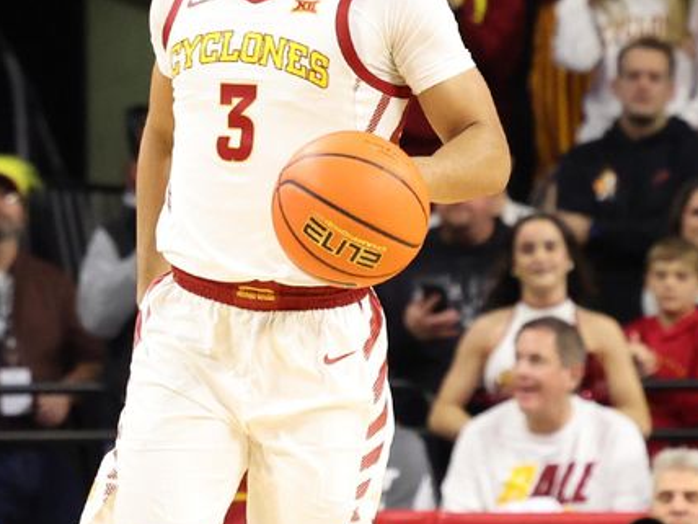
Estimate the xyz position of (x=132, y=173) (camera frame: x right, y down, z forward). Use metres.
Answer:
(-0.91, -0.37, 21.71)

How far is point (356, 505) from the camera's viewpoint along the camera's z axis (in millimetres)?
11302

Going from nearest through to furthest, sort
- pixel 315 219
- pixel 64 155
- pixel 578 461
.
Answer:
1. pixel 315 219
2. pixel 578 461
3. pixel 64 155

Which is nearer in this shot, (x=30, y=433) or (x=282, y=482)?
(x=282, y=482)

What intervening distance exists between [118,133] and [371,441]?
1565 cm

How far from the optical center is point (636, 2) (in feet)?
73.0

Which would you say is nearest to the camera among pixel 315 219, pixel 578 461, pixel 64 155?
pixel 315 219

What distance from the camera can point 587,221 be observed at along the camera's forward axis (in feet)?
70.0

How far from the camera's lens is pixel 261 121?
36.2 ft

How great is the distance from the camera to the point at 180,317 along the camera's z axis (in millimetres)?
11234

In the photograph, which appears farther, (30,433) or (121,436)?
(30,433)

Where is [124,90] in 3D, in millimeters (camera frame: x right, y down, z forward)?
(-1157, -884, 26725)

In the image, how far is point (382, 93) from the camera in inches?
440

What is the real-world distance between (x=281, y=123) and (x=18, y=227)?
1072 centimetres

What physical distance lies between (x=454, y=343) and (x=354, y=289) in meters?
8.64

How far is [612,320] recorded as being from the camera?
19.2 metres

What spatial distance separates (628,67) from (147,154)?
31.2ft

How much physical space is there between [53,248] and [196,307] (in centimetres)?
1239

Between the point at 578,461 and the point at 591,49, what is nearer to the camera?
the point at 578,461

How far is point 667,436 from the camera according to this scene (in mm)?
18608

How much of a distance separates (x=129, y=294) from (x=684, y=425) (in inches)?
88.0

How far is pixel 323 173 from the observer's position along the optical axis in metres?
10.3

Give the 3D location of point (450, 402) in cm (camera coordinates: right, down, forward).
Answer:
(37, 51, 1899)
